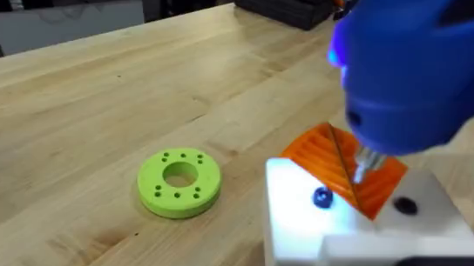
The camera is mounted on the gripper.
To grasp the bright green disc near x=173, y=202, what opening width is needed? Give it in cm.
8.5 centimeters.
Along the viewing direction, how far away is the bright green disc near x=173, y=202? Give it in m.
0.314 meters.
